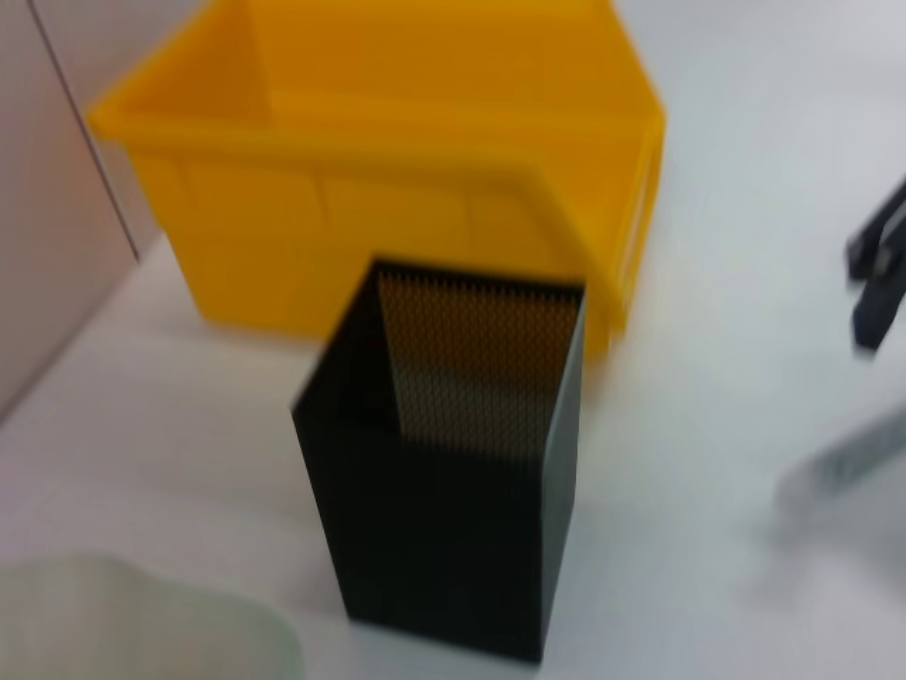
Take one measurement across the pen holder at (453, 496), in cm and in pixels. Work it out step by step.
Actual size ≈ 12.7 cm
Edge pixels: (410, 633), (456, 271)
Apparent size = √((456 - 410)² + (633 - 271)²) = 365 px
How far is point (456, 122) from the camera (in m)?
0.443
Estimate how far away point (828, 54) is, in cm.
54.7
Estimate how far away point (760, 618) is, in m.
0.291
